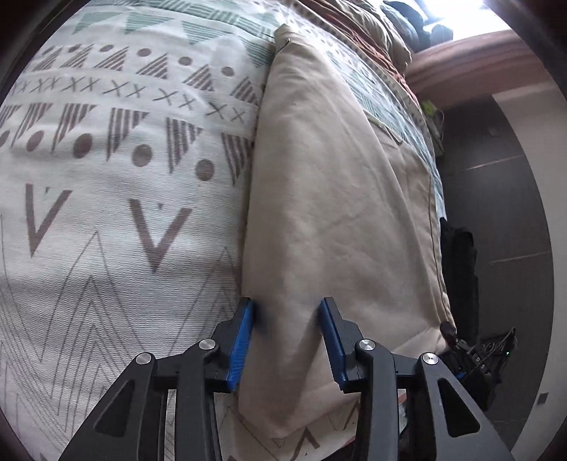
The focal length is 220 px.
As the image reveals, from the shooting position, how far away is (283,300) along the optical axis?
0.12 meters

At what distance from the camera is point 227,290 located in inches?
5.19

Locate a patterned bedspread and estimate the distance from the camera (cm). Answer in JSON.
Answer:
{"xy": [106, 212], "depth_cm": 8.8}

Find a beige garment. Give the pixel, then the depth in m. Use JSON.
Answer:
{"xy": [337, 198], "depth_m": 0.158}

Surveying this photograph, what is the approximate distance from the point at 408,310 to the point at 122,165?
10.75 inches

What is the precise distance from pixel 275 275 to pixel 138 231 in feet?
0.27

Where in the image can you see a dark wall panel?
[496,198]

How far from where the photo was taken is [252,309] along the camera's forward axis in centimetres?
11.8

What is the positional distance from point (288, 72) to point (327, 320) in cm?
23.1

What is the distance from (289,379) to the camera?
4.44 inches

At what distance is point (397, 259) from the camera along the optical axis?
193mm

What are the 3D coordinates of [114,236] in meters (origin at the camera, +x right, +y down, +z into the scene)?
(-0.092, -0.005, 0.091)

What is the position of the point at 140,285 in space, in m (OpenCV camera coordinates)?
(-0.079, 0.021, 0.098)

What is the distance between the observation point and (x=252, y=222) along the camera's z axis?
5.49 inches

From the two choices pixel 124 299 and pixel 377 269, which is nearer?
pixel 124 299

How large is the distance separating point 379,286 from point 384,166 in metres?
0.13

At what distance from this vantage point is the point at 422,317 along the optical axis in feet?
0.69

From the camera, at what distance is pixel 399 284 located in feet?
0.63

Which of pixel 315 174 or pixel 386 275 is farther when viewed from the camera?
pixel 386 275

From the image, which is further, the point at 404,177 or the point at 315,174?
the point at 404,177
